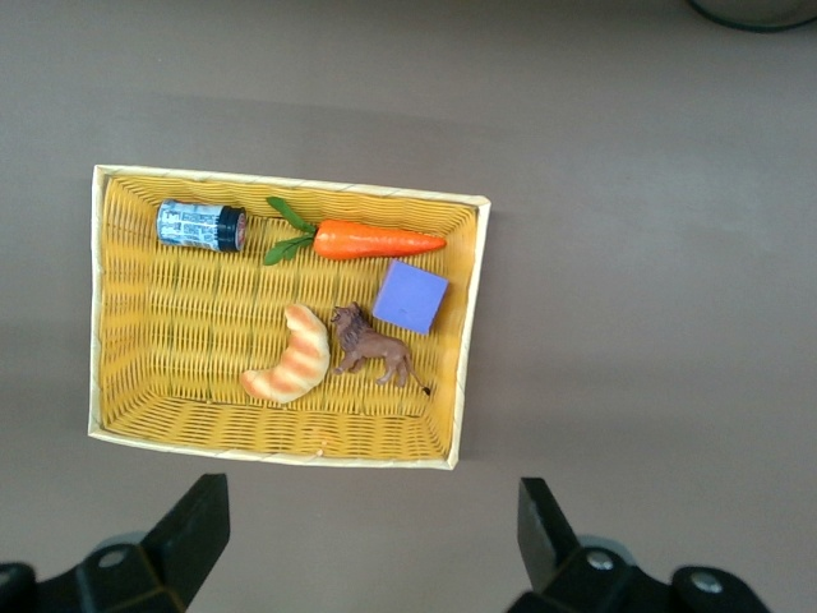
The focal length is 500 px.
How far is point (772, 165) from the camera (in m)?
0.579
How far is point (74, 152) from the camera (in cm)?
53.4
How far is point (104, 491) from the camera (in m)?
0.582
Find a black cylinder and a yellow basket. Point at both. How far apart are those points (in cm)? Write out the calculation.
Black cylinder: at (203, 226), depth ≈ 49.8 cm
Yellow basket: at (115, 321), depth ≈ 51.7 cm
Gap across the image ≈ 14.0 cm
Depth gap = 51.7 - 49.8 = 1.9 cm
Distance = sqrt(gap across the image^2 + depth gap^2) = sqrt(14.0^2 + 1.9^2) = 14.1 cm
